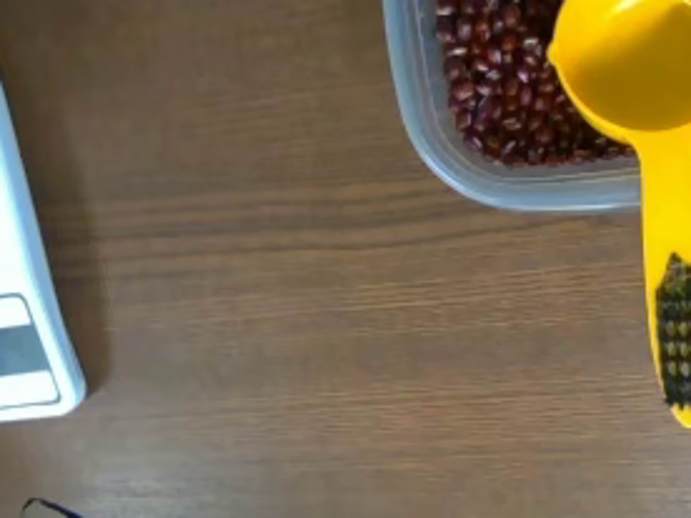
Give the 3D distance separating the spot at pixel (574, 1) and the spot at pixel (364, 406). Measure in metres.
0.203 m
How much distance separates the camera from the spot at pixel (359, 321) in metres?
0.372 m
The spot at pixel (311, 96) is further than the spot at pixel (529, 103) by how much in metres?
0.075 m
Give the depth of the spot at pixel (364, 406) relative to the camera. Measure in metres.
0.379 m
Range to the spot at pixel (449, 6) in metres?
0.285 m
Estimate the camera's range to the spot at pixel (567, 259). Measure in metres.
0.337 m
